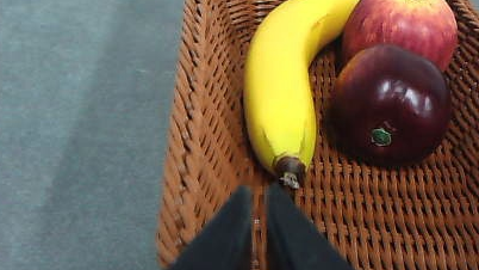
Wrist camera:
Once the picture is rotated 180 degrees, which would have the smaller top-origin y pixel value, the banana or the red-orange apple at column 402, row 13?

the banana

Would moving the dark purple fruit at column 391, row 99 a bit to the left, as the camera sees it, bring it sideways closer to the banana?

yes

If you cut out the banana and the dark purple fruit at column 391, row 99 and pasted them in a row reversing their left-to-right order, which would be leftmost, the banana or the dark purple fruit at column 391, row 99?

the dark purple fruit

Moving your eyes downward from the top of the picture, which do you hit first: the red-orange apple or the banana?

the red-orange apple

